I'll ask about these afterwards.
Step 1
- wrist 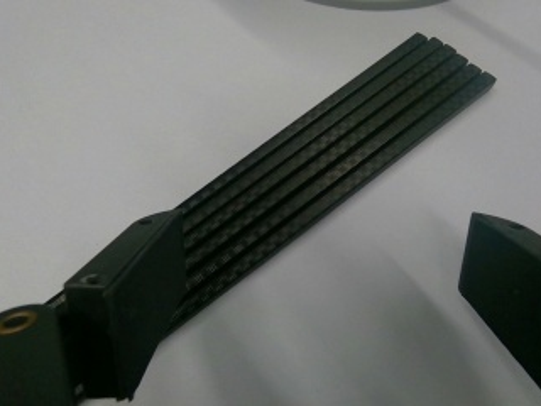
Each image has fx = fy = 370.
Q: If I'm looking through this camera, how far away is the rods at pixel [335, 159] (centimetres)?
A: 13.1 cm
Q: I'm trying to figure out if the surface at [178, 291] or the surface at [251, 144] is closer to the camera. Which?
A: the surface at [178, 291]
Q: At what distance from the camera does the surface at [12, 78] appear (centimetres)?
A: 16.0 cm
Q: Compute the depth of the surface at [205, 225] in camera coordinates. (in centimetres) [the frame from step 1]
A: 12.2 cm
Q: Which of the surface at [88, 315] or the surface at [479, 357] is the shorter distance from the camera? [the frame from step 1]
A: the surface at [88, 315]
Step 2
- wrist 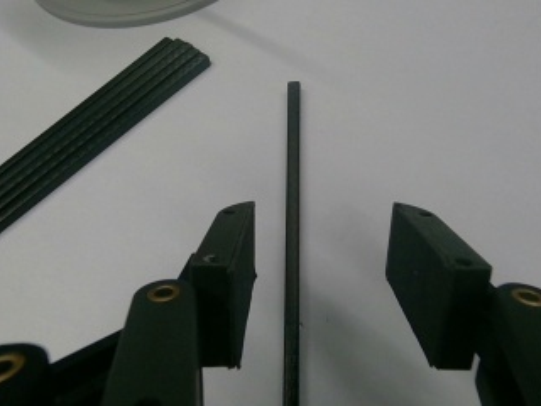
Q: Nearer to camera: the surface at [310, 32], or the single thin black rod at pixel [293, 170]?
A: the single thin black rod at pixel [293, 170]
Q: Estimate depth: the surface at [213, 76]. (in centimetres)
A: 19.6 cm
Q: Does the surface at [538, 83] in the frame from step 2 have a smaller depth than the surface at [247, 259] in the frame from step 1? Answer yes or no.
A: no
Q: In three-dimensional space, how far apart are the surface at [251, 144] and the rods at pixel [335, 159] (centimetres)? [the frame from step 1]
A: 3.3 cm
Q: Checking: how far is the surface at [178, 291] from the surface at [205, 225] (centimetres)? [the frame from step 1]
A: 3.1 cm
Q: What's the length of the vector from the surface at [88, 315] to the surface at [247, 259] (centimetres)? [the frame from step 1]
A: 5.9 cm
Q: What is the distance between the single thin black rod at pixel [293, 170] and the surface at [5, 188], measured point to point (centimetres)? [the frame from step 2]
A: 12.8 cm
